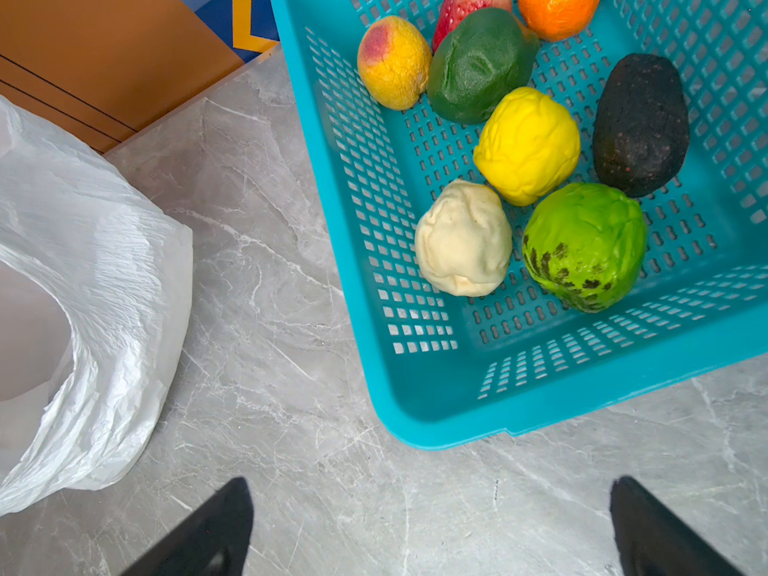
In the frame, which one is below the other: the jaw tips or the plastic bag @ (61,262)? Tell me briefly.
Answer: In the frame, the jaw tips are below the plastic bag @ (61,262).
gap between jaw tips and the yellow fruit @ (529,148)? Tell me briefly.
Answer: Close to 19.9 cm.
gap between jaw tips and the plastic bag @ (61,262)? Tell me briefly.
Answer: Close to 35.1 cm.
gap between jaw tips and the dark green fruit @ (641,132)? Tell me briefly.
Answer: Close to 22.1 cm.
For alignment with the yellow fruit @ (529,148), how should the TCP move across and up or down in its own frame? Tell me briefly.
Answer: Move 5.9 cm to the right and 6.3 cm up.
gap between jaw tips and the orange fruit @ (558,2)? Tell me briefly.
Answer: Close to 32.1 cm.
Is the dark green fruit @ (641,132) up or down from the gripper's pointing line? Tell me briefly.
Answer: It's up in the gripper's frame.
